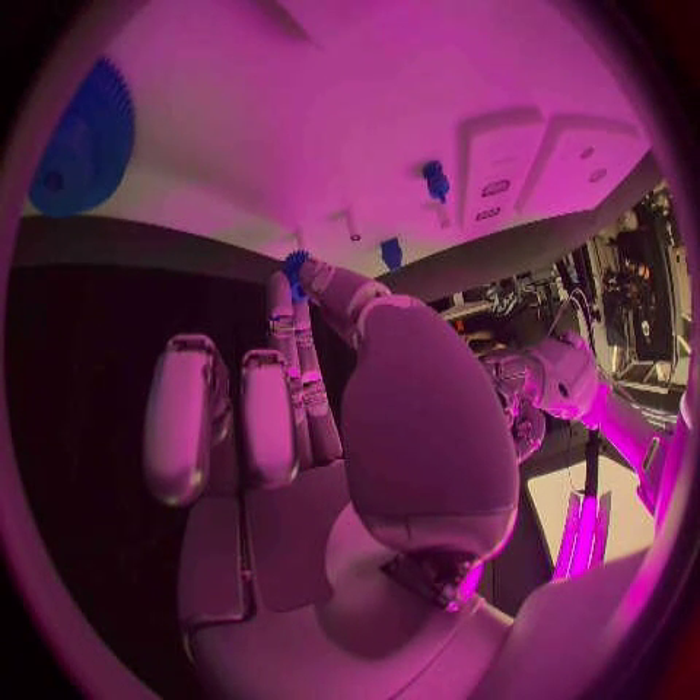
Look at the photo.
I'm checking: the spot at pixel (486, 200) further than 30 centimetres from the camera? No.
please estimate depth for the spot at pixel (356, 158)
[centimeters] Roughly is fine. 9 centimetres.
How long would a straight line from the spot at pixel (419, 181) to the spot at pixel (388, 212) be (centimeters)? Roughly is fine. 3 centimetres.
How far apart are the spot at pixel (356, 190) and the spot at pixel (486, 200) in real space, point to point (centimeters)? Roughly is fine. 11 centimetres.
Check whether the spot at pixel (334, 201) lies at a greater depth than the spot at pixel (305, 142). Yes.
